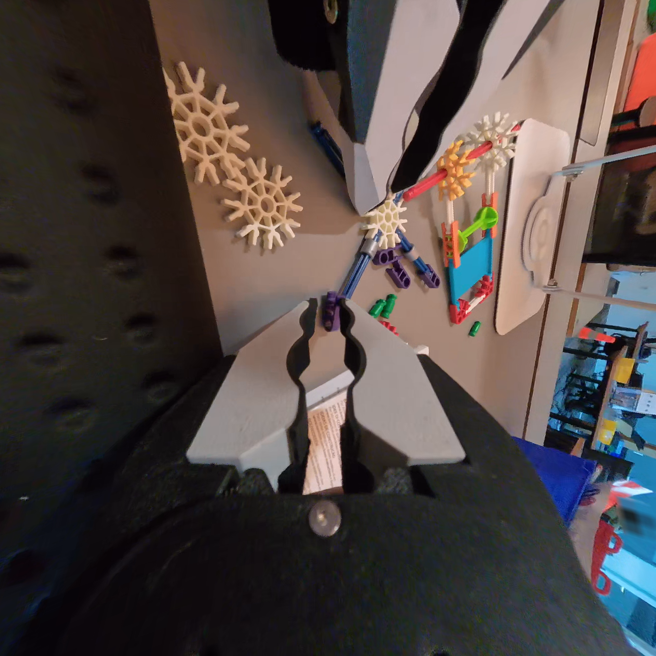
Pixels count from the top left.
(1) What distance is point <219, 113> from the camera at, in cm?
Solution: 10.6 centimeters
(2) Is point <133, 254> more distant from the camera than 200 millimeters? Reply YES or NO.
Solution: NO
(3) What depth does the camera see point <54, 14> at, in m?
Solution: 0.068 meters
